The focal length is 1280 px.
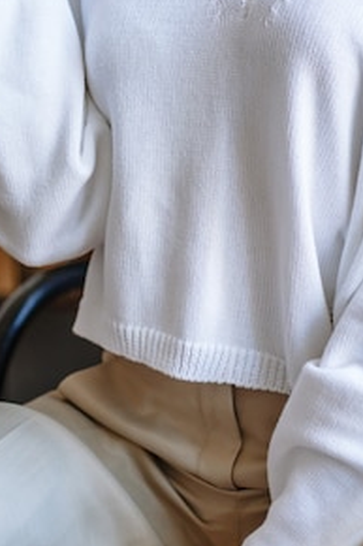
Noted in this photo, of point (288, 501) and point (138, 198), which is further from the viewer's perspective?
point (138, 198)

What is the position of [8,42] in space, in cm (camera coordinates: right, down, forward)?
(-14, -18, 103)

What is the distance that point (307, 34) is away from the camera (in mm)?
921

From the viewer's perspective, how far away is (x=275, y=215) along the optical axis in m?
0.97

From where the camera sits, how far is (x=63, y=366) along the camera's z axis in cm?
302

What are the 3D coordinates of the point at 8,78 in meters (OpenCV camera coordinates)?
(-0.14, -0.16, 1.03)

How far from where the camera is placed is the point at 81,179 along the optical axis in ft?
3.49

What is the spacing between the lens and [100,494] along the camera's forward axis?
3.36ft

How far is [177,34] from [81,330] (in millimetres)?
273

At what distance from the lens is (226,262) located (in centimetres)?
101

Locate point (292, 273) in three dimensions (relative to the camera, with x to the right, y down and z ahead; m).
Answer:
(0.08, 0.00, 0.95)

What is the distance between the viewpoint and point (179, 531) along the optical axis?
1053 mm

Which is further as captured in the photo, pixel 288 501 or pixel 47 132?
pixel 47 132

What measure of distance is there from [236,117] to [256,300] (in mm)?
144

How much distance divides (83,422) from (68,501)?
0.10 metres

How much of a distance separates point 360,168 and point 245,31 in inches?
5.5

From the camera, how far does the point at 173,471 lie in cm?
106

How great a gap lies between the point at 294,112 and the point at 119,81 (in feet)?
0.58

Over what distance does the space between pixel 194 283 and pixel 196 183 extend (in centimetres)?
8

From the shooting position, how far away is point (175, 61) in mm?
1002
